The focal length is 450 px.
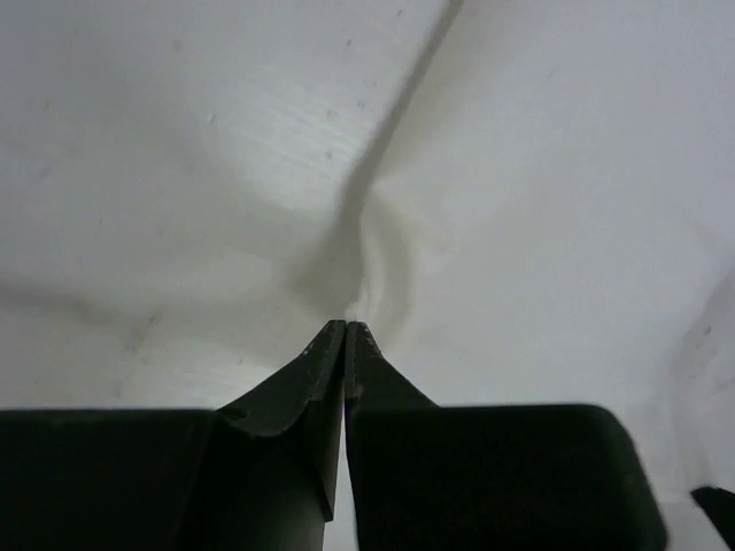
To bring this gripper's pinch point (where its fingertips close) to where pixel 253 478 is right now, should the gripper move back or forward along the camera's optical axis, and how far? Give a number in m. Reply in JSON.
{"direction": "back", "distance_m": 0.104}

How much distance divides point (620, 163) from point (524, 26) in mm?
110

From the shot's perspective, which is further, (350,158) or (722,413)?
(722,413)

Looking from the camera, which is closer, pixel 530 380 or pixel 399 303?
pixel 399 303

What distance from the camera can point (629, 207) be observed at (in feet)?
0.96

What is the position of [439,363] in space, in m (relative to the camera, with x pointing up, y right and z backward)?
(-0.045, 0.044, -0.246)

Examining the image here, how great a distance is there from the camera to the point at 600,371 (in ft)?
1.08

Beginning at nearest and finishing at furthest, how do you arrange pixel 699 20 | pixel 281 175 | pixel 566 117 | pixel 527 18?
pixel 281 175
pixel 527 18
pixel 566 117
pixel 699 20

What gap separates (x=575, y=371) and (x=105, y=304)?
0.961 ft

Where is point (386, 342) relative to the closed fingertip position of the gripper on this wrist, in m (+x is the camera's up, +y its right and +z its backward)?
(-0.014, 0.019, -0.075)

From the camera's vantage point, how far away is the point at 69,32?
0.461ft

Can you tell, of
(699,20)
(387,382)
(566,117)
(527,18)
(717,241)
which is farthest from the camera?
(717,241)

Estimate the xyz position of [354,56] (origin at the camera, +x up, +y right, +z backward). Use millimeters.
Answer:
(94, -2, -185)

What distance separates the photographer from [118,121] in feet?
0.50

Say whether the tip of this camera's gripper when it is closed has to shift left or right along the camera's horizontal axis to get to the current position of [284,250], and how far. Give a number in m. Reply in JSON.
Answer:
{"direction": "left", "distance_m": 0.027}

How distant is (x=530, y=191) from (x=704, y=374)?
31.1cm

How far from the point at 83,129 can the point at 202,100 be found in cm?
4.1

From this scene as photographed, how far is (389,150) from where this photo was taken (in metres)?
0.20

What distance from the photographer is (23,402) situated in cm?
15.6

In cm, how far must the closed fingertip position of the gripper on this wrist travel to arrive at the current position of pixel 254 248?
5.9

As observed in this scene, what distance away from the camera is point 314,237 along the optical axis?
194mm

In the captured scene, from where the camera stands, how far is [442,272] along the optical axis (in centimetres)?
23.3

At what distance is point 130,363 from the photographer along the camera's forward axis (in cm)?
17.0

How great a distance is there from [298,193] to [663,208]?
0.27 m

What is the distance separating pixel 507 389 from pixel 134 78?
0.832 feet

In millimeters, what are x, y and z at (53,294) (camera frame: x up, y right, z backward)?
(-4, -106, -153)
